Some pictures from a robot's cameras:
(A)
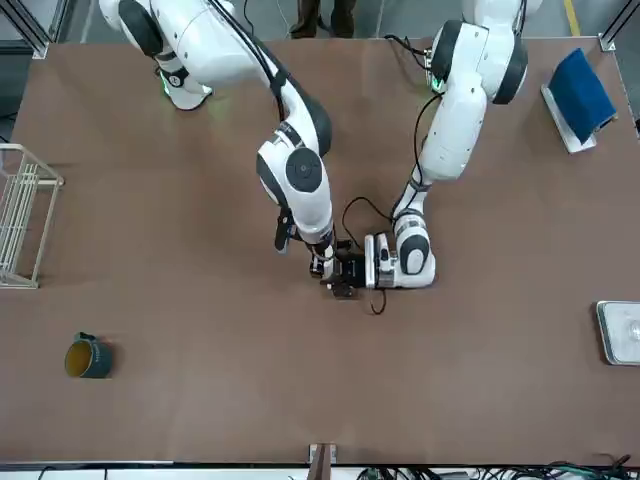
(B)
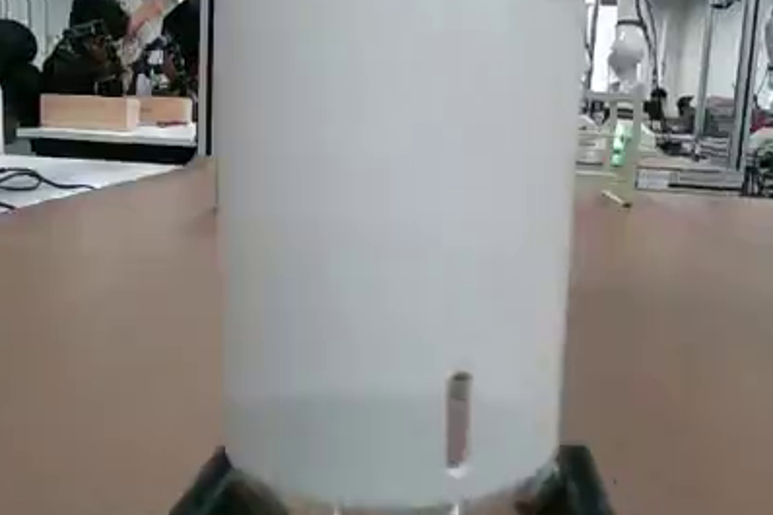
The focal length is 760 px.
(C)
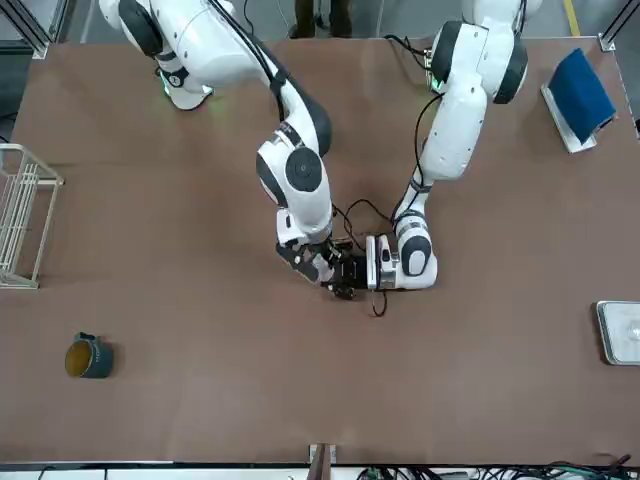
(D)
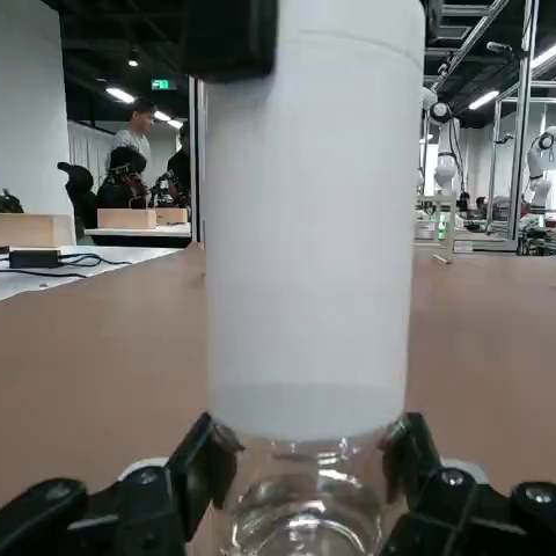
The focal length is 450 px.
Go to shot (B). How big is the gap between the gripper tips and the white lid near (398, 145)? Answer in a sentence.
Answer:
The white lid near (398, 145) is located 3.2 inches from the end effector's fingertips.
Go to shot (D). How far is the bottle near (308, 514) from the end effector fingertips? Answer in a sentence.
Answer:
The straight-line distance between the gripper tips and the bottle near (308, 514) is 1.6 inches.
